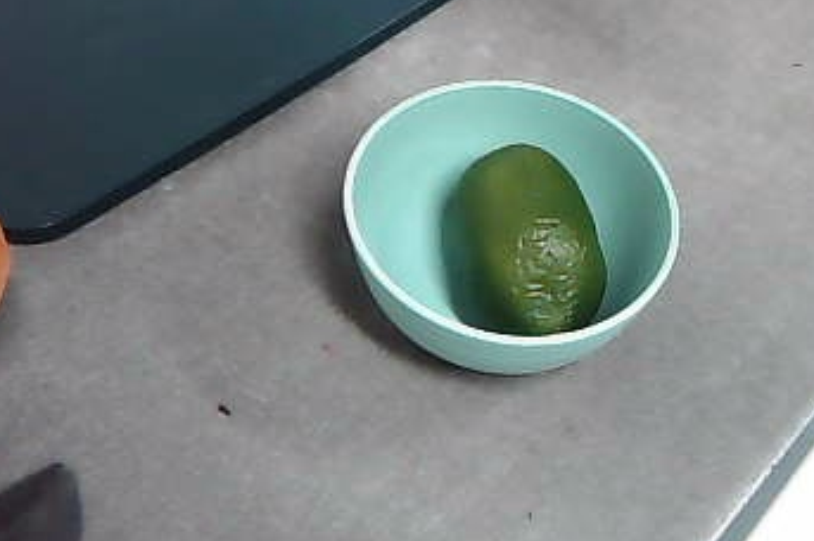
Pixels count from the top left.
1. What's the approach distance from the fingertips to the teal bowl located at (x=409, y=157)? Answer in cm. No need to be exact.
Around 29 centimetres to go.
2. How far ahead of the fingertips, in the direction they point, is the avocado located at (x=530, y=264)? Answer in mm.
Approx. 246 millimetres.
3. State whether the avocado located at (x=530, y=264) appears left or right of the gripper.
My answer: right.
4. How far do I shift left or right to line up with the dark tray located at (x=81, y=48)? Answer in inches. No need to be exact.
7 inches to the left, more or less.
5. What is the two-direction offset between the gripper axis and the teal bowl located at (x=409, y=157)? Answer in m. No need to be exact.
Move the gripper 0.03 metres to the left and 0.05 metres down.
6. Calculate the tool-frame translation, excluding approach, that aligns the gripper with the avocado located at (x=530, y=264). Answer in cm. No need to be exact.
Aligning the claw with the avocado located at (x=530, y=264) in gripper coordinates takes 2 centimetres to the right and 7 centimetres down.
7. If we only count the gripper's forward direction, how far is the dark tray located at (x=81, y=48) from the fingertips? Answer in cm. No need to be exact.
37 centimetres forward.
